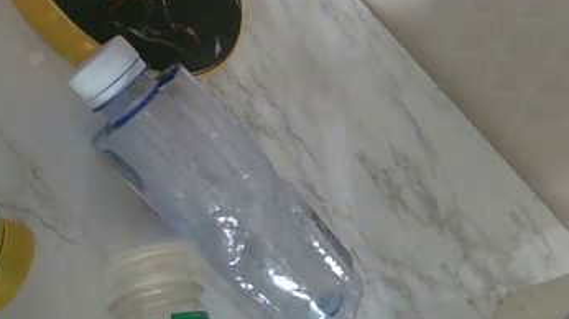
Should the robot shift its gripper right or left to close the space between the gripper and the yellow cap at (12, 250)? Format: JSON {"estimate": "left"}
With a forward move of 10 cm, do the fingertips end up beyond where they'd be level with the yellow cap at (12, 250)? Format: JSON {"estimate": true}
